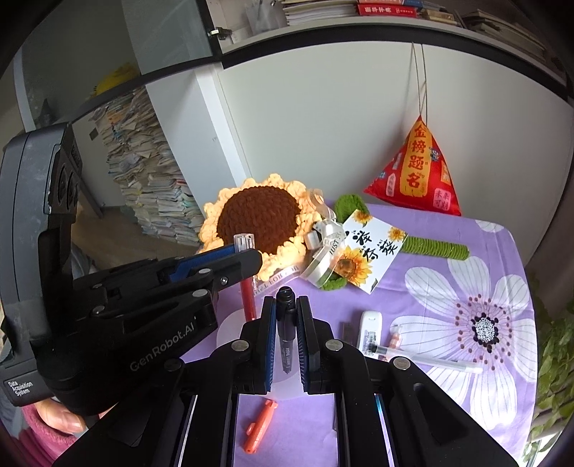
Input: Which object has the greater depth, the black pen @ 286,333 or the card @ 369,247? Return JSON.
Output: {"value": "card"}
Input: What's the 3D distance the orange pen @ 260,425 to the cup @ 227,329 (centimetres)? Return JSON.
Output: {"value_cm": 11.4}
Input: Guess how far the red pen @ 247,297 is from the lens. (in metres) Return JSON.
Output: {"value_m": 0.163}
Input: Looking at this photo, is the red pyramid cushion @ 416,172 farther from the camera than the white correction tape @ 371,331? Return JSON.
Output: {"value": true}
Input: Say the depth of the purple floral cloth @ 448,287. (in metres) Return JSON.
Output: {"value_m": 0.231}
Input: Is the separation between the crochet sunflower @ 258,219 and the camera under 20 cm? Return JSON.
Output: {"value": false}
